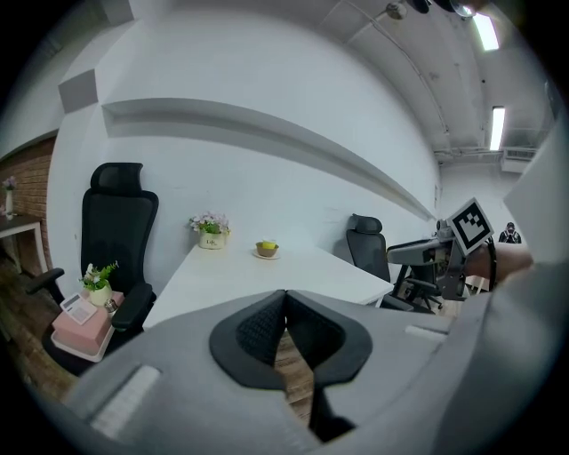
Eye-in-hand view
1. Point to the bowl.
column 267, row 251
